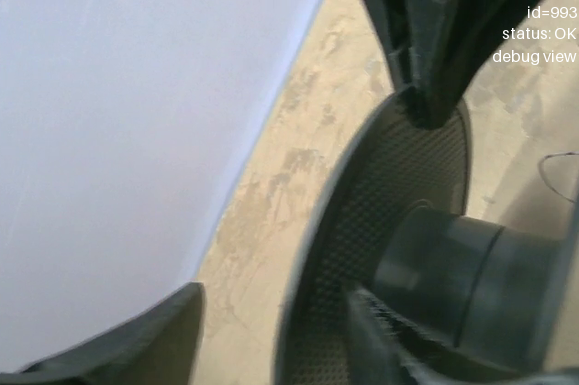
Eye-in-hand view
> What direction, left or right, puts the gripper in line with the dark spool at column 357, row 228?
From what I can see, right.
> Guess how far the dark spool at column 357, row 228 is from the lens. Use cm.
It's roughly 15.0 centimeters from the lens.
